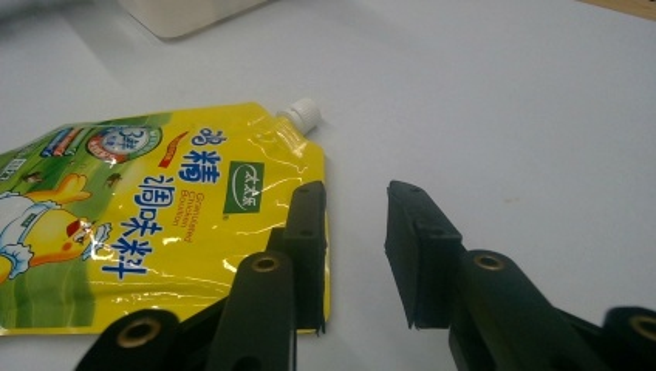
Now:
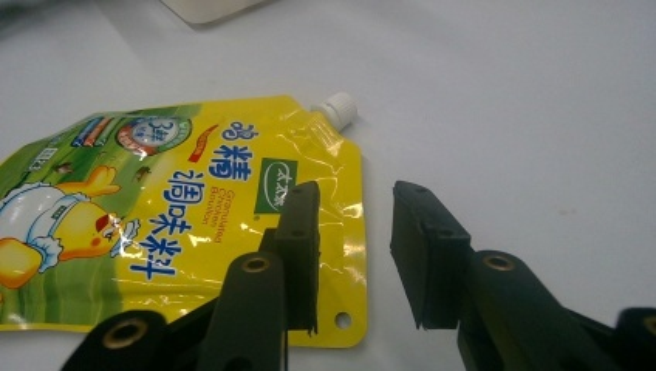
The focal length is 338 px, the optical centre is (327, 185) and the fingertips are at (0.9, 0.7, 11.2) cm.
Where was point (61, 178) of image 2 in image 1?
[30, 187]
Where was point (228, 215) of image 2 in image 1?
[198, 216]
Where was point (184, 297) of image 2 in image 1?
[156, 294]
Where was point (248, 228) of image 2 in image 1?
[217, 227]
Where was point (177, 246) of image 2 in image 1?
[148, 247]
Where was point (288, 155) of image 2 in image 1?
[255, 158]
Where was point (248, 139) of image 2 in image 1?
[216, 144]
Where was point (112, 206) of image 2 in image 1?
[82, 212]
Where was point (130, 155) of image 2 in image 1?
[101, 163]
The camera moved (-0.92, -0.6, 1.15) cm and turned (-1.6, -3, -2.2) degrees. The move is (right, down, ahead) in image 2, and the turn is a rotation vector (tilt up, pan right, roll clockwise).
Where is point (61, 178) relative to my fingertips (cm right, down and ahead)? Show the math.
Same point in image 1: (30, 187)
Lens distortion: small
Corrected for the turn = (30, 187) rotated by (1.6, 3, 2.2) degrees = (60, 167)
Disparity in y = 167 - 178 = -11 px
Pixels from centre = 167 - 185 = -18 px
Depth = (focal length * move down - pixels from centre * move ahead) / disparity = (338 * (-0.6) - (-18) * 1.15) / (-11) = (-202.8 - (-20.7)) / (-11) = -182.1 / (-11) = 16.6 cm
Right of the camera ~ -13.3 cm
Down from the camera ~ -0.3 cm
From the fingertips = (right, down, depth) - fingertips = (-13.3, -0.3, 16.6) - (0.9, 0.7, 11.2) = (-14.2, -1.0, 5.4) cm
Is that point where the fingertips would close? no
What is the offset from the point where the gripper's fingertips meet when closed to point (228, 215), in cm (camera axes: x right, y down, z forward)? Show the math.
Same point in image 1: (198, 216)
Lens distortion: small
Corrected for the turn = (198, 216) rotated by (1.6, 3, 2.2) degrees = (217, 201)
Disparity in y = 201 - 215 = -14 px
Pixels from centre = 201 - 185 = 16 px
Depth = (focal length * move down - pixels from centre * move ahead) / disparity = (338 * (-0.6) - 16 * 1.15) / (-14) = (-202.8 - 18.4) / (-14) = -221.2 / (-14) = 15.8 cm
Right of the camera = (x - centre x) * depth / focal length = (228 - 327) * 15.8 / 338 = -4.6 cm
Down from the camera = (y - centre y) * depth / focal length = (215 - 185) * 15.8 / 338 = 1.4 cm
From the fingertips = (right, down, depth) - fingertips = (-4.6, 1.4, 15.8) - (0.9, 0.7, 11.2) = (-5.5, 0.7, 4.6) cm
Is that point where the fingertips would close? no
